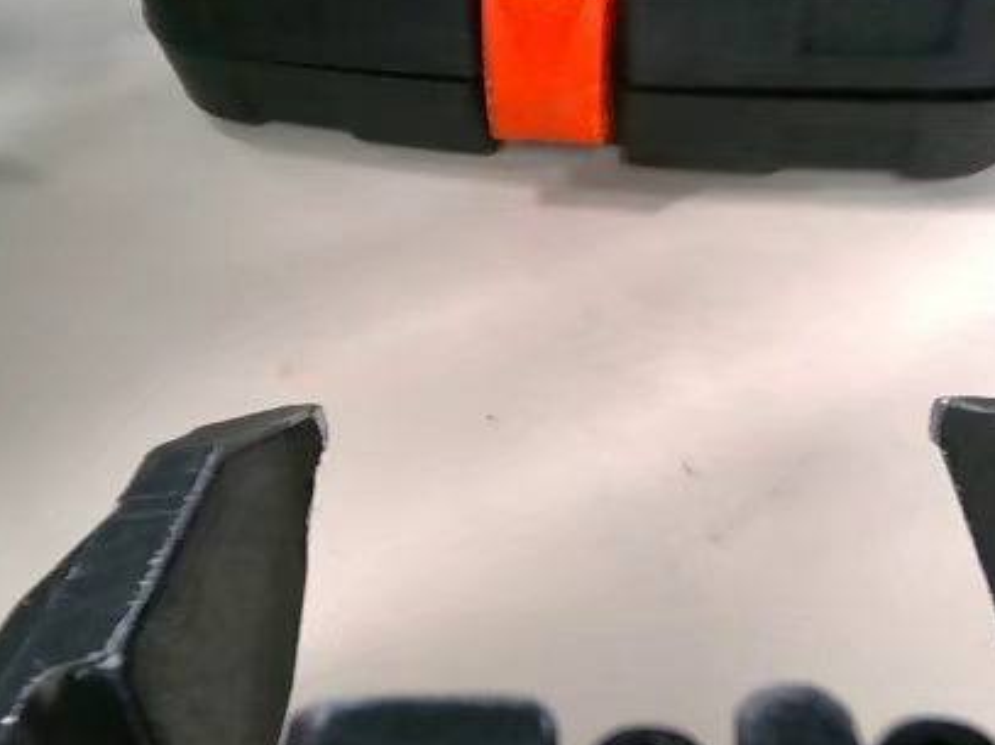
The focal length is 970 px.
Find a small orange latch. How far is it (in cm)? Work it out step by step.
Position in the image: (546, 32)
Endpoints: (486, 58), (611, 61)
Apparent size = √((611 - 486)² + (61 - 58)²) = 125 px
True size ≈ 2.7 cm
Distance from the camera = focal length × true size / apparent size = 970 × 2.7 / 125 = 21.0 cm
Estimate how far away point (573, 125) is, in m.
0.209
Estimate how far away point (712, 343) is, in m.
0.191
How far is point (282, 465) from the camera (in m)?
0.088
